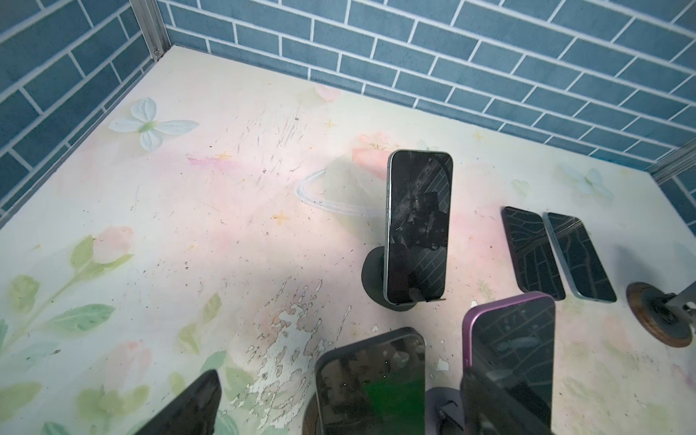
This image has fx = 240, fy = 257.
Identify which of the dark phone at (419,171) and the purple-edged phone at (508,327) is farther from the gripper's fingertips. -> the dark phone
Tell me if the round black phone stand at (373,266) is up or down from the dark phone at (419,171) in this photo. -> down
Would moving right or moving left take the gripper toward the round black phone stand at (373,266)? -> right
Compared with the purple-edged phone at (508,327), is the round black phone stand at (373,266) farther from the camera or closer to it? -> farther
